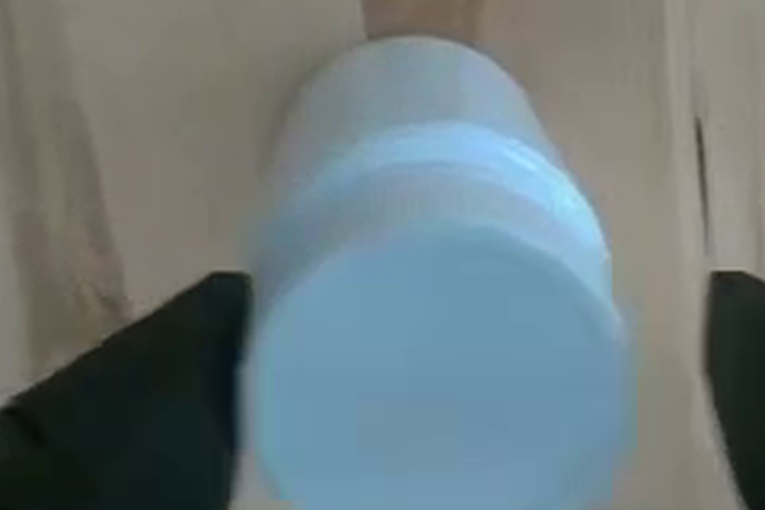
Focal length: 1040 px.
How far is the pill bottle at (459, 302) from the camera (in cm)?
9.5
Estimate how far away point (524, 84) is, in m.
0.151
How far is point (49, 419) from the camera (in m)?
0.073
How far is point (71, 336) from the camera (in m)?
0.162
